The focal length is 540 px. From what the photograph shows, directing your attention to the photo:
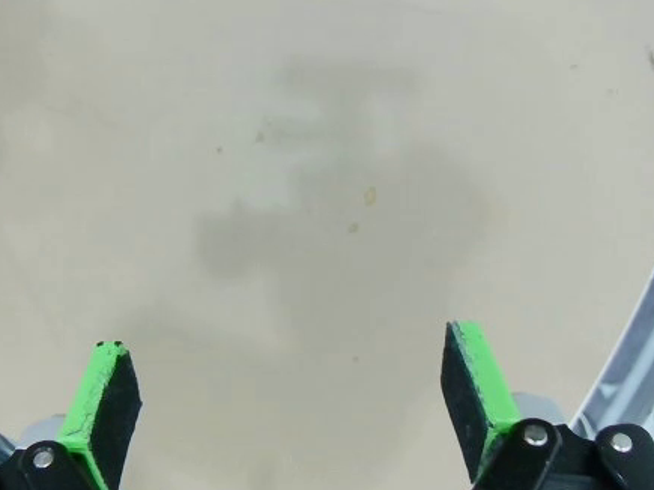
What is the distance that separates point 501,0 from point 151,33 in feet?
0.729

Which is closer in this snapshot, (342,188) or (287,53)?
(287,53)

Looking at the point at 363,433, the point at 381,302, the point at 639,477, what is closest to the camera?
the point at 639,477

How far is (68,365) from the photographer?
353 mm

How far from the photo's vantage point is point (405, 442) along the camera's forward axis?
1.263 feet

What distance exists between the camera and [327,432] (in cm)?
37.8

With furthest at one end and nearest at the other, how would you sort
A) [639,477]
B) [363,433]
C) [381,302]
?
[363,433]
[381,302]
[639,477]

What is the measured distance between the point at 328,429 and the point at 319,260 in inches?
4.97

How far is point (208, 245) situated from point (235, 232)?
0.064 ft

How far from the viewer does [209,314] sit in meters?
0.350

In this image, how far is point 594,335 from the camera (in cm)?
37.7

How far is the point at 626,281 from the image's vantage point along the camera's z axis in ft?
1.211

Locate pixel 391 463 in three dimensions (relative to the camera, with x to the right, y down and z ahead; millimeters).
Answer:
(51, 165, 389)

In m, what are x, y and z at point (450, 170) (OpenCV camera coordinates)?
(0.078, -0.046, 0.338)

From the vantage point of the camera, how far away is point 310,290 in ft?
1.151

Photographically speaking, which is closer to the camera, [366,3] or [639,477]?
[639,477]

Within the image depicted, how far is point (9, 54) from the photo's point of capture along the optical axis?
0.981 feet

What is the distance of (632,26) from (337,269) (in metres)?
0.269

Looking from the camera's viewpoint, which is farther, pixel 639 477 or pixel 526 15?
pixel 526 15

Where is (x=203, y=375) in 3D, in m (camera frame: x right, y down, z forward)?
(-0.083, 0.090, 0.361)

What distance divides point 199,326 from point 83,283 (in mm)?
84

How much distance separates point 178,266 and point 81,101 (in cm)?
12.3

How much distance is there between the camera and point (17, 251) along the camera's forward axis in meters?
0.331
